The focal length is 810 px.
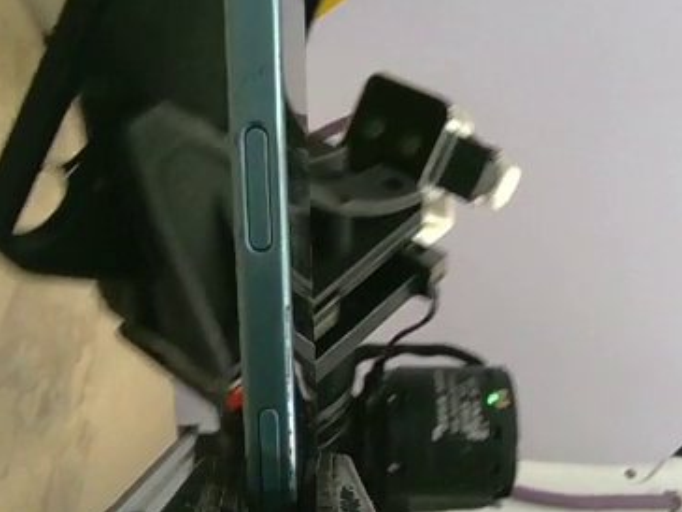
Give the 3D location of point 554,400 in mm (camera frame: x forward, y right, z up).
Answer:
(767, 204, -140)

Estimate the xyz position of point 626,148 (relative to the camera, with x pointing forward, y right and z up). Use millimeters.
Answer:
(756, 262, 97)

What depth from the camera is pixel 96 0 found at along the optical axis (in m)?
0.16

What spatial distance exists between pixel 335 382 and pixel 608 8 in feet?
1.95

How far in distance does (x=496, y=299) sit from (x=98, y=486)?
404mm

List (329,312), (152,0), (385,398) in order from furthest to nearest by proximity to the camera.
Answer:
(385,398), (329,312), (152,0)

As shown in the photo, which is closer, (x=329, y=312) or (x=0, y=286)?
(x=329, y=312)

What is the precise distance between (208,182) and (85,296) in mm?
388

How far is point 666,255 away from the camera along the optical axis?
75.6 cm

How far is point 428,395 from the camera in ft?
1.03

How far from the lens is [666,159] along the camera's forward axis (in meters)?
0.75

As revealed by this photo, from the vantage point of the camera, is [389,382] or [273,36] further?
[389,382]

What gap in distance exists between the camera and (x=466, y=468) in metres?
0.31

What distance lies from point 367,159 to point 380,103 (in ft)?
0.07

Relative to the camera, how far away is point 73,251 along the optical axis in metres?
0.19

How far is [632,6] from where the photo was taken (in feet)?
2.47

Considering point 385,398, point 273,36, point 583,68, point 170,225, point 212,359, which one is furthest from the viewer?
point 583,68

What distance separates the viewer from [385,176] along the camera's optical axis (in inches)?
10.93

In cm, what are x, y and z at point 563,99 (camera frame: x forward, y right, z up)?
(75.9, 20.3, 14.1)

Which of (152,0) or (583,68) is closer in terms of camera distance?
(152,0)

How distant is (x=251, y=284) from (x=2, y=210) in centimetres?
8.8

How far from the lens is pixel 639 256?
0.76 metres

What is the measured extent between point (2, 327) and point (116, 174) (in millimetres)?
288
